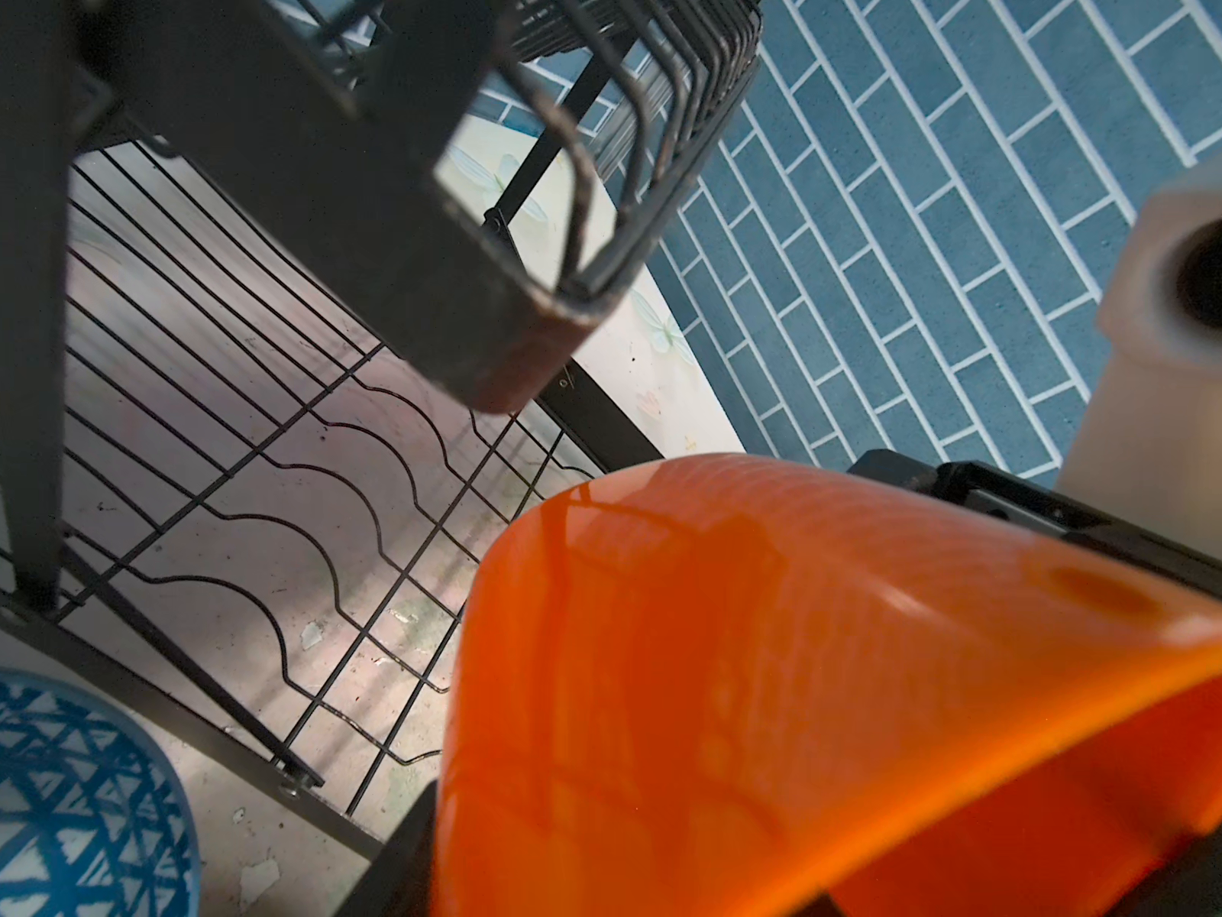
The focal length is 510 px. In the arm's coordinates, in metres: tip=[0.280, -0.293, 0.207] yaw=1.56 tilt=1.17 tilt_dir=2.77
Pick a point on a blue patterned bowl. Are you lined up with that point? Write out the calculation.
Blue patterned bowl: at (10, 795)
Where the gripper would land if lowered straight down: (285, 835)
Offset right in the image ≈ -0.086 m
Offset up in the image ≈ 0.007 m
Image right, in the arm's axes = (cos(yaw), sin(yaw)) = (cos(1.56), sin(1.56)) = (0.011, 1.000)
Image up, in the arm's axes = (-sin(yaw), cos(yaw)) = (-1.000, 0.011)
Move = offset right × image right + offset up × image up = -0.086 × (0.011, 1.000) + 0.007 × (-1.000, 0.011) = (-0.008, -0.086) m
Goal = tip + move = (0.280, -0.293) + (-0.008, -0.086) = (0.272, -0.379) m
Distance to move = √((-0.008)² + (-0.086)²) = 0.086 m
Lined up (within 0.02 m)? 0.086 ≥ 0.02, so no
